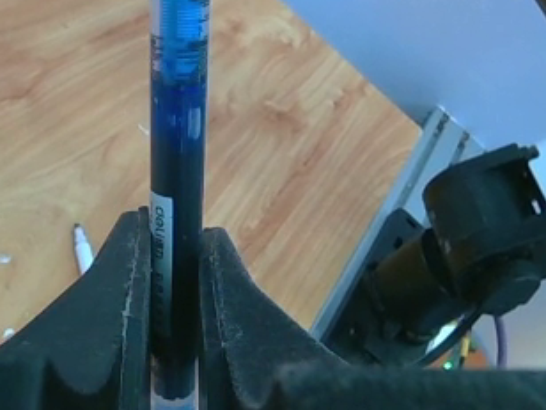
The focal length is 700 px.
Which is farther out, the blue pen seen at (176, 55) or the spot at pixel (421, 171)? spot at pixel (421, 171)
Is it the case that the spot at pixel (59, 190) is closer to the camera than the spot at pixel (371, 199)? yes
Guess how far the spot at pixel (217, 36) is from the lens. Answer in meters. 0.615
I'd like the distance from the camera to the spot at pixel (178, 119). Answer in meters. 0.112
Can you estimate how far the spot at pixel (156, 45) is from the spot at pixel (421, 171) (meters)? 0.599
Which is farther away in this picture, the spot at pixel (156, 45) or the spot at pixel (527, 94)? spot at pixel (527, 94)
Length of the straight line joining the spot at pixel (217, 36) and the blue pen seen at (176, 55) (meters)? 0.525
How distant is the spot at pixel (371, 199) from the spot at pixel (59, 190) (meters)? 0.291
